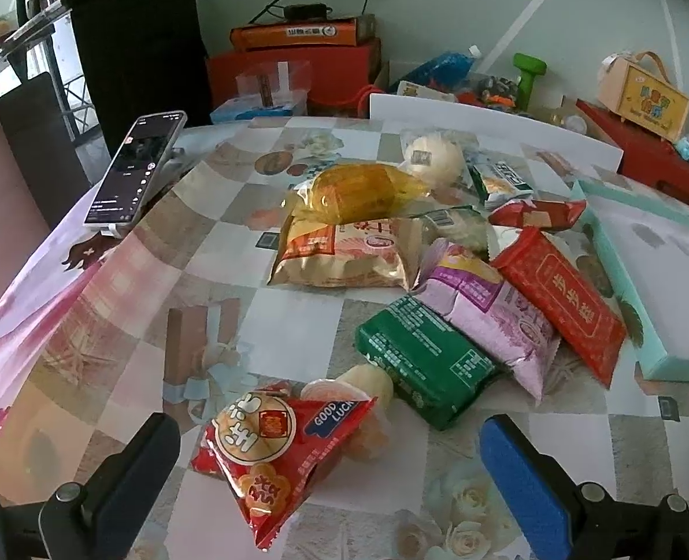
Question: Estimate the camera's range to the red triangular snack bag @ (272,450). (Unit: inches)
Answer: The camera is 4.7 inches from the red triangular snack bag @ (272,450).

Question: Give me the direct distance from the surface at (520,85) to the surface at (335,473). (Unit: inches)
Answer: About 30.3 inches apart.

Question: what is distance of the gold bag @ (341,259) to the camera
(Unit: inches)
Answer: Around 8.7 inches.

Question: Which object, the long red packet @ (561,288) or the phone @ (136,173), has more distance to the camera?
Answer: That's the phone.

Question: distance from camera to the green packet @ (422,360) (inches)?
Answer: It's 7.0 inches away.

